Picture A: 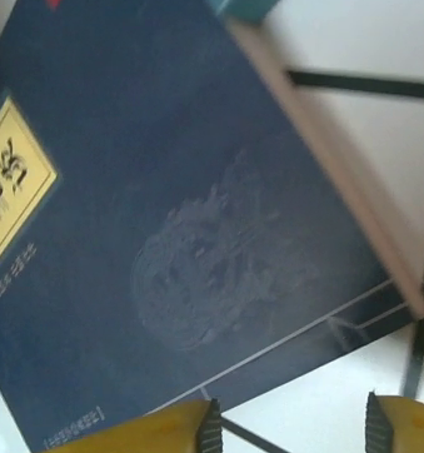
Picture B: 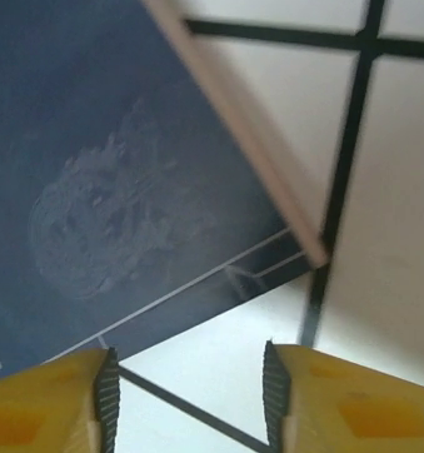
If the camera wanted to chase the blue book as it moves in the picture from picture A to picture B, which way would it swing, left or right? left
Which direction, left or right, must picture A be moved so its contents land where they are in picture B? left
